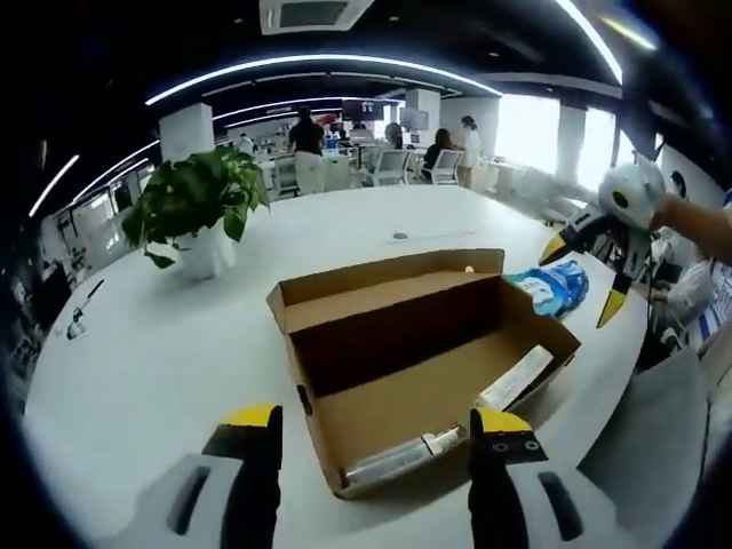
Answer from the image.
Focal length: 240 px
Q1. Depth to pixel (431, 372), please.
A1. 29.0 cm

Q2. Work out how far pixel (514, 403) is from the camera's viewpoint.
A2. 19.2 cm

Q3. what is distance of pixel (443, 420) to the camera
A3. 23.6 cm

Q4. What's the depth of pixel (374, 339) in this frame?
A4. 26.8 cm

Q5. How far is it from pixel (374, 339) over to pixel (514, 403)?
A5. 16.6 cm

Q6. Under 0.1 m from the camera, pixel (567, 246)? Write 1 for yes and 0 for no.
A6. 0

